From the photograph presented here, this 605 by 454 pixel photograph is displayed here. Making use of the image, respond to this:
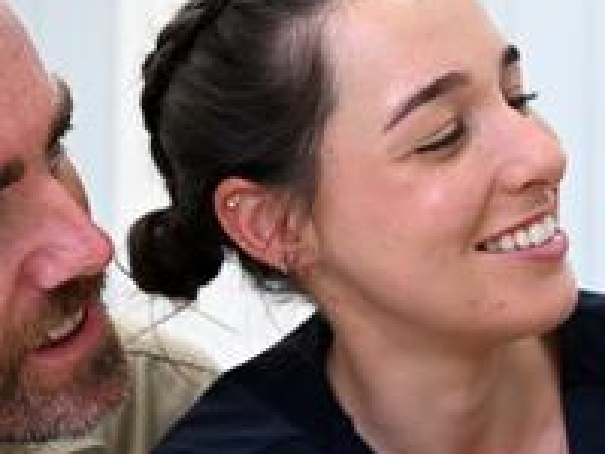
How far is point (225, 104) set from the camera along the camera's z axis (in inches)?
52.8

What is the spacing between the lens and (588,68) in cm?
475

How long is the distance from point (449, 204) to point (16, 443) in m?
0.38

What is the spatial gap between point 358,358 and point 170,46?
333 mm

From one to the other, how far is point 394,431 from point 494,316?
15cm

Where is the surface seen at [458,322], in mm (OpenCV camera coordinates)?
(124, 76, 1220)

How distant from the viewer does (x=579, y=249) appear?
4.74m

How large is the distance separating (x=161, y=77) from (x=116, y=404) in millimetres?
360

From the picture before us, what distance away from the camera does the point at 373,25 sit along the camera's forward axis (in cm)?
126

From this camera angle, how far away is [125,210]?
191 inches

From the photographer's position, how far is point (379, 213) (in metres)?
1.24

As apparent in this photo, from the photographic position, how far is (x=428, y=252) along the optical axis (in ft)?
3.99

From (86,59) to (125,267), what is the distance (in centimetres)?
365

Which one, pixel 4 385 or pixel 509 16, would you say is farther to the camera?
pixel 509 16

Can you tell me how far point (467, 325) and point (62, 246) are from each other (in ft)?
1.08

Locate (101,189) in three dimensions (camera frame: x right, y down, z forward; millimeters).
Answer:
(-638, -120, 4887)

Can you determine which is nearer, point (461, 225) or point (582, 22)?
point (461, 225)

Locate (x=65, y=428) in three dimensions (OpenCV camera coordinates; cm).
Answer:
(-17, 15, 113)

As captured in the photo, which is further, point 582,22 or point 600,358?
point 582,22

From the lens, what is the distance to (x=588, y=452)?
125 cm

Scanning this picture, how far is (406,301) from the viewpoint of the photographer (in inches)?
49.0
